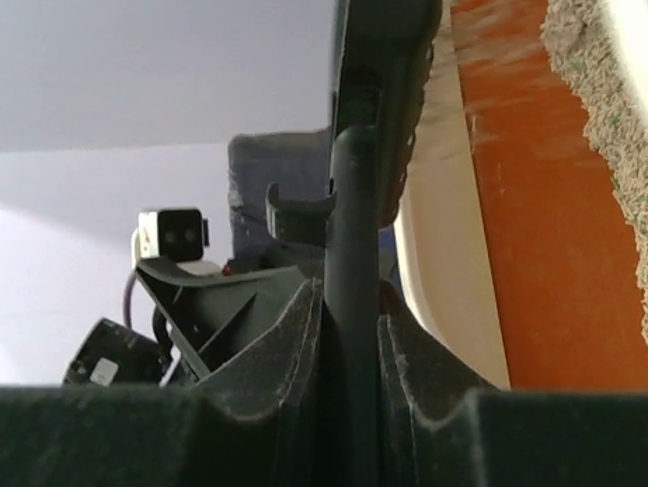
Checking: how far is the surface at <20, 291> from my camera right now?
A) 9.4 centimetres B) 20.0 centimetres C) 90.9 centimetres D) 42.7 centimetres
C

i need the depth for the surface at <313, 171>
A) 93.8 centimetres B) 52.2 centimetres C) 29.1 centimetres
B

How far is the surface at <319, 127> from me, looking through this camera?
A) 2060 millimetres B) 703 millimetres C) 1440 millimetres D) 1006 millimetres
D

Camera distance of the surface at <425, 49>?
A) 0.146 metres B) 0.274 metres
A

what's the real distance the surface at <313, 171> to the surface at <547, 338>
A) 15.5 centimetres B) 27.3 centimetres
B

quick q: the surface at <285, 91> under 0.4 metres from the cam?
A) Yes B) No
B

